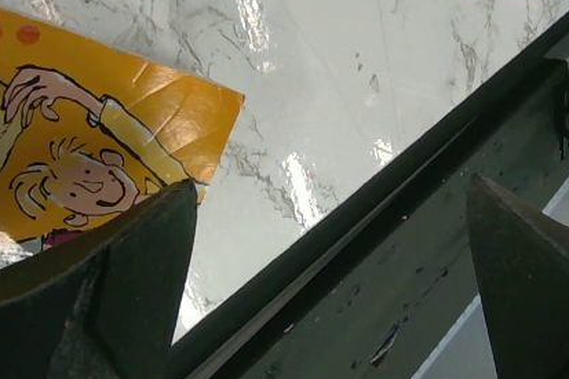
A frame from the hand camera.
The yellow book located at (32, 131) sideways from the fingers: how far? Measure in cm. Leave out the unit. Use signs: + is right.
-7.1
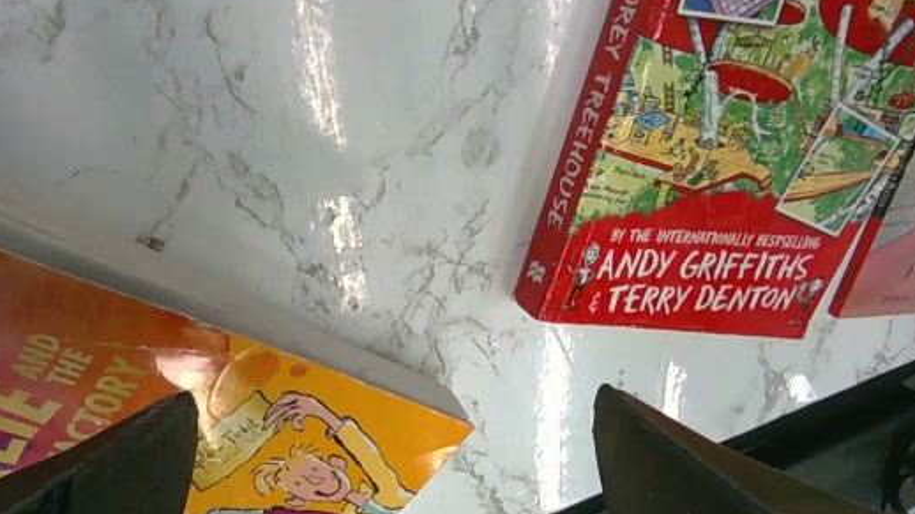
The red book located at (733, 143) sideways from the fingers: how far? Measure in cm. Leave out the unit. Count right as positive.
10.7
